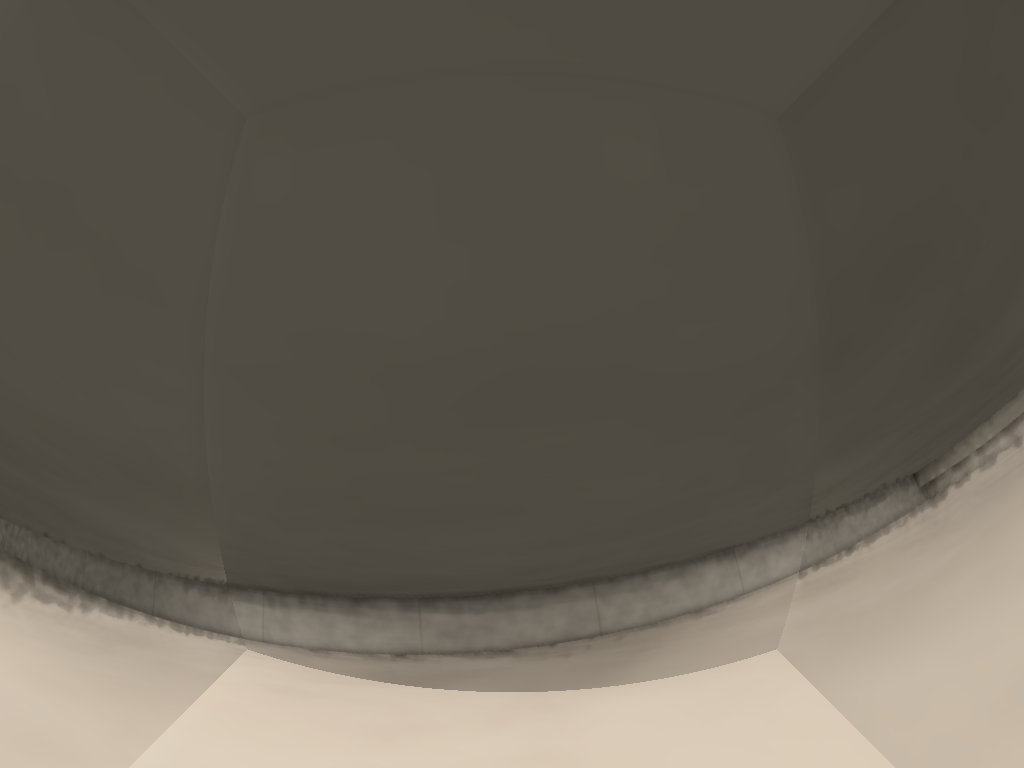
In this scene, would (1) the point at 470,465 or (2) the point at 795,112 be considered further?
(1) the point at 470,465

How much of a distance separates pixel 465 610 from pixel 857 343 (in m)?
1.301

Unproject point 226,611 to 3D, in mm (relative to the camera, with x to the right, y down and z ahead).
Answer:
(-1071, 853, 1021)

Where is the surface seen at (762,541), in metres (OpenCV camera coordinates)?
(1.034, 0.650, 1.301)

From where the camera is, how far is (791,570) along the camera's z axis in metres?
1.219

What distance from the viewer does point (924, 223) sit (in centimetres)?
9.9

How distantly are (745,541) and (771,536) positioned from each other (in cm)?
29.4

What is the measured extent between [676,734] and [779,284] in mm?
268

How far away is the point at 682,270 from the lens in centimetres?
12.5

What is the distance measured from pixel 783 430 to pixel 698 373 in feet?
0.547

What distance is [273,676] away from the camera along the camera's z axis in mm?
416

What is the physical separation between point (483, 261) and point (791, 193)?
0.107 metres

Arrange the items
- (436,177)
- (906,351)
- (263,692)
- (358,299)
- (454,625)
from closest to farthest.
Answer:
1. (436,177)
2. (358,299)
3. (906,351)
4. (263,692)
5. (454,625)

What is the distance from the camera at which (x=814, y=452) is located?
35.5 cm

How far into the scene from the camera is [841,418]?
0.280 meters

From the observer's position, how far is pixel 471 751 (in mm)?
192

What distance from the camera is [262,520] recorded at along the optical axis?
0.322 metres

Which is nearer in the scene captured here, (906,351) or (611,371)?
(611,371)

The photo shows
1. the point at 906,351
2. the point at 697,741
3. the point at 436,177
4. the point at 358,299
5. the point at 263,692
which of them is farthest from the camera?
the point at 263,692

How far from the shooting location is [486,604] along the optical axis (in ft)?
3.830

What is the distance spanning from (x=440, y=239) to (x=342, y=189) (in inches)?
1.25

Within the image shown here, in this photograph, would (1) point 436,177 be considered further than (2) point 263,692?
No

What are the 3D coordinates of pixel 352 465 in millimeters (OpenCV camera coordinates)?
(-99, 50, 225)
